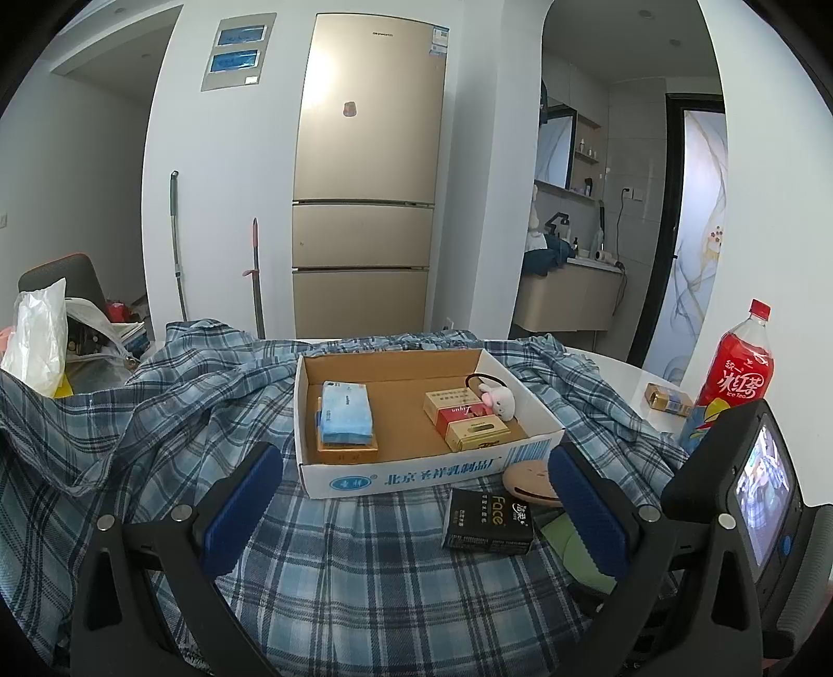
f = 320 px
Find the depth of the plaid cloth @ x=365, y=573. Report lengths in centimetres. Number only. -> 17.5
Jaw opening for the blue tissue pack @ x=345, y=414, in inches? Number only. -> 1.6
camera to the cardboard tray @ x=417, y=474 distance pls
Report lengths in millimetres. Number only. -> 238
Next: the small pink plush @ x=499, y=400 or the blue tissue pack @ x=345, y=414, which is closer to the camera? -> blue tissue pack
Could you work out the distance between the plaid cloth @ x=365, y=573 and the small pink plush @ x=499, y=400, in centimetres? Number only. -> 22.2
